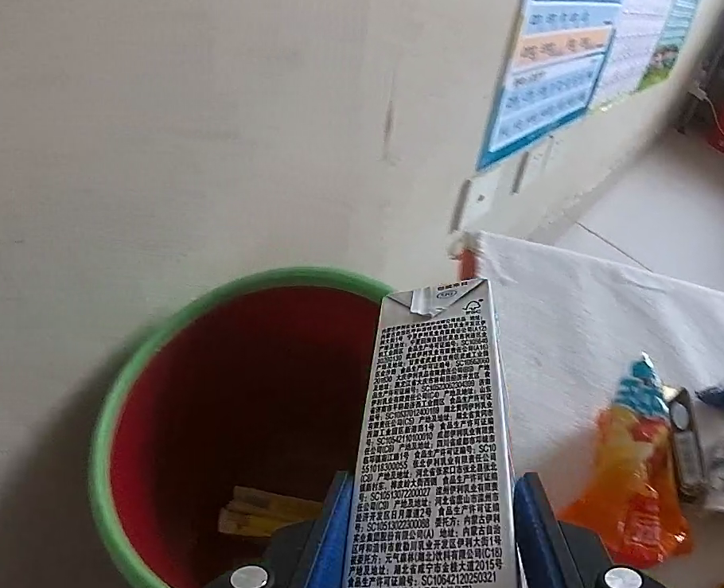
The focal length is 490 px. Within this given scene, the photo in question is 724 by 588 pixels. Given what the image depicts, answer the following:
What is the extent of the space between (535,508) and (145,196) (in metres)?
0.28

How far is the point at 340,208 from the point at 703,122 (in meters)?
2.27

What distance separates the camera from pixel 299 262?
447 mm

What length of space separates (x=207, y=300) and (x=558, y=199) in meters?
0.88

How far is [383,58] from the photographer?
36.8 centimetres

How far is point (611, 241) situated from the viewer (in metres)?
1.19

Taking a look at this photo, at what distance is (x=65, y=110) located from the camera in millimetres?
206

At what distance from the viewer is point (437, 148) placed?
0.52m

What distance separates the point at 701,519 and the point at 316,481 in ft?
1.09

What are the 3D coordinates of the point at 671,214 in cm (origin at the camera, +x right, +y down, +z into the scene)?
(98.4, -29.4, 134.5)

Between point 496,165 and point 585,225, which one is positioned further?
point 585,225

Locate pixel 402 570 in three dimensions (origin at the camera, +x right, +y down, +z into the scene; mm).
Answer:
(7, 54, 85)

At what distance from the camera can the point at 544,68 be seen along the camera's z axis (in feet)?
1.93

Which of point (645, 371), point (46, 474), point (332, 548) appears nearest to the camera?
point (332, 548)

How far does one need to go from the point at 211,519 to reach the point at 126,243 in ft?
0.85

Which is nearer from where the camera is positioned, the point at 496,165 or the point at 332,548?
the point at 332,548

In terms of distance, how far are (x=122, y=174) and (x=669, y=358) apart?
17.04 inches

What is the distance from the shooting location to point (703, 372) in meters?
0.35

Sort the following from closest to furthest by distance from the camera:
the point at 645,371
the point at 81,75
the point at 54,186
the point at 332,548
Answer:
the point at 332,548 < the point at 81,75 < the point at 54,186 < the point at 645,371

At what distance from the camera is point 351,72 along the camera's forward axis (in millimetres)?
353

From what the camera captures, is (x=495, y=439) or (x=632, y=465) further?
(x=632, y=465)

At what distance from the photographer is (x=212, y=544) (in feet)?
1.24

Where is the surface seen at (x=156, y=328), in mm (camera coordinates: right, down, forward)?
(-155, 21, 344)
